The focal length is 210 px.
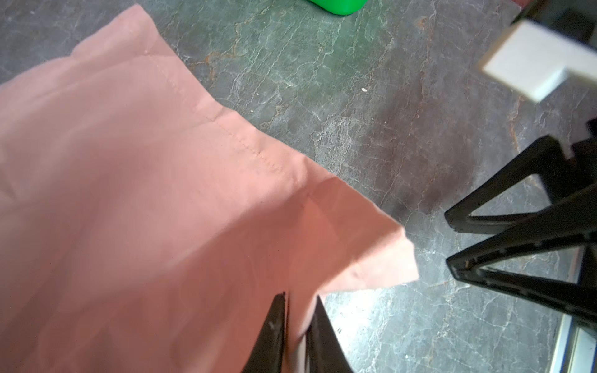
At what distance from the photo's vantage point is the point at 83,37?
192mm

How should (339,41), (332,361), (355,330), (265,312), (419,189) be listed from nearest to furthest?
(332,361)
(265,312)
(355,330)
(419,189)
(339,41)

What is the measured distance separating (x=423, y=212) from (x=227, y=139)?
19.5cm

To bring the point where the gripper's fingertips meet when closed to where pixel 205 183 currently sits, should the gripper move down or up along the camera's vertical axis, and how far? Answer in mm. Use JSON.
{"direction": "up", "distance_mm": 52}

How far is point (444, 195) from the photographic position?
0.697ft

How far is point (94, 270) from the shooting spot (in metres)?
0.140

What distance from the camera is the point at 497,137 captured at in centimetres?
24.0

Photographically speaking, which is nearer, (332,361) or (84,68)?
(332,361)

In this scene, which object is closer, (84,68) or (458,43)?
(84,68)

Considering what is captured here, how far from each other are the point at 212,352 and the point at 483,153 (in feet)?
1.010

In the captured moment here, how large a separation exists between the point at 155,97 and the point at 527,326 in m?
0.388

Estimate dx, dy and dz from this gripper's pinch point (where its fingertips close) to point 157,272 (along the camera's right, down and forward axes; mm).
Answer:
(-96, 6, 52)

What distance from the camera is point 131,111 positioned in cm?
17.2

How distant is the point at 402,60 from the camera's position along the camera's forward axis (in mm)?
244

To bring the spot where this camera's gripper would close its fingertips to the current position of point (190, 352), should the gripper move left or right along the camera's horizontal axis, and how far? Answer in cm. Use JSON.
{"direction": "left", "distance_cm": 6.6}

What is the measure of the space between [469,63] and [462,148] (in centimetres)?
11.2

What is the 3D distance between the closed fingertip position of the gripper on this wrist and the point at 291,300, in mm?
12

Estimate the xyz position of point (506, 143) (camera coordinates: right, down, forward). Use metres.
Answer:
(0.241, -0.045, 0.240)

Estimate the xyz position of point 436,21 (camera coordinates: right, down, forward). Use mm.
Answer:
(178, -195, 267)

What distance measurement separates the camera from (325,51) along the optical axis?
0.757ft

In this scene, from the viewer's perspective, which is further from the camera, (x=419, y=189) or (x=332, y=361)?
(x=419, y=189)

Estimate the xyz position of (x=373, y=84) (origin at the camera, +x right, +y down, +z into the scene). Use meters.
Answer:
(0.085, -0.103, 0.230)

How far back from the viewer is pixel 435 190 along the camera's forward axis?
0.697 feet

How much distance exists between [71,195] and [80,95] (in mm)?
78

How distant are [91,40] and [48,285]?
184 millimetres

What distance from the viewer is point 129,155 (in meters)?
0.162

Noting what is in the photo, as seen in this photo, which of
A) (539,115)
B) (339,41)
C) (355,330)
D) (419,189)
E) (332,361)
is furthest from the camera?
(539,115)
